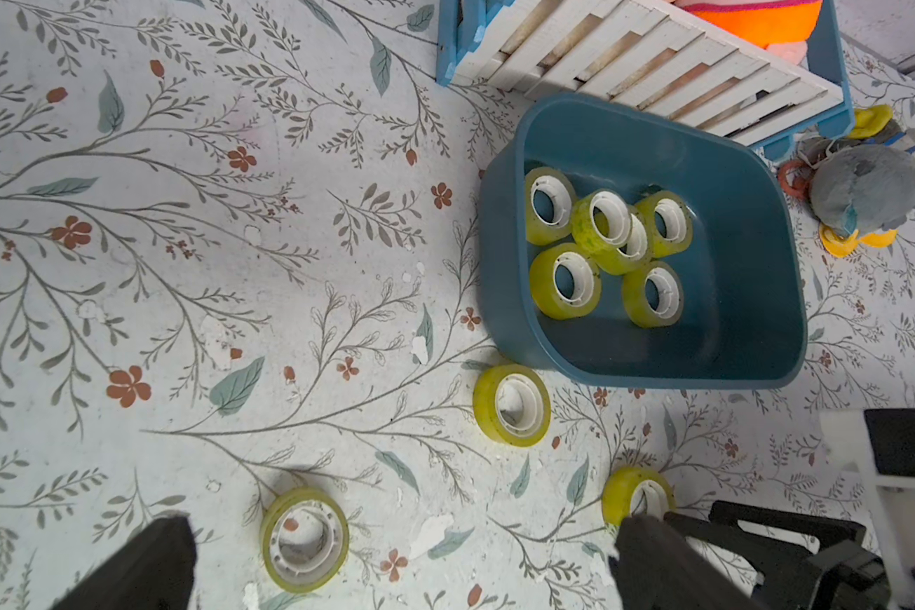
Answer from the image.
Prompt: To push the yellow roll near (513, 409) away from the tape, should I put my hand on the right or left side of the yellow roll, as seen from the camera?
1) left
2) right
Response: 1

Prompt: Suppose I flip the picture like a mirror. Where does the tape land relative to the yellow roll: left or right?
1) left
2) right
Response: 2

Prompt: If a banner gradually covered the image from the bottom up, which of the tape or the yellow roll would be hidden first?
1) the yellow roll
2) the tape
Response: 2

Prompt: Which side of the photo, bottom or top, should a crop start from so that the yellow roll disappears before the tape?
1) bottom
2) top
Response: 2

